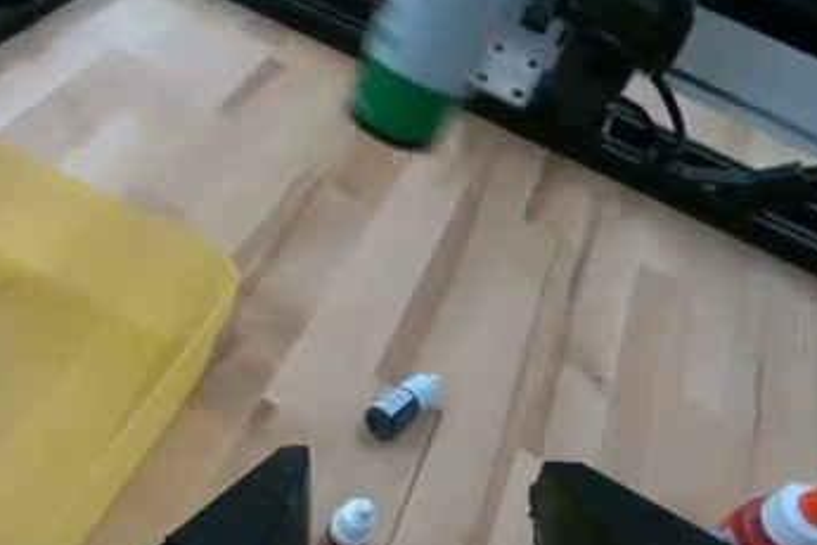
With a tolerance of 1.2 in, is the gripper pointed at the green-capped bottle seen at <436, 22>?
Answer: nope
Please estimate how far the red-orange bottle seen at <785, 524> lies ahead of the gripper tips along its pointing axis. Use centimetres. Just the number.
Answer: 16.9
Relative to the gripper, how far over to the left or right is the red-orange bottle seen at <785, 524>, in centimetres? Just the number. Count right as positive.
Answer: 16.0
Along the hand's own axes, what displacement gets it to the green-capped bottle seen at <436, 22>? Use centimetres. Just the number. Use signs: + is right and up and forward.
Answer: [1.1, 6.9, 14.6]
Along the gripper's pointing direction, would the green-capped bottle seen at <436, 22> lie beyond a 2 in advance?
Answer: yep
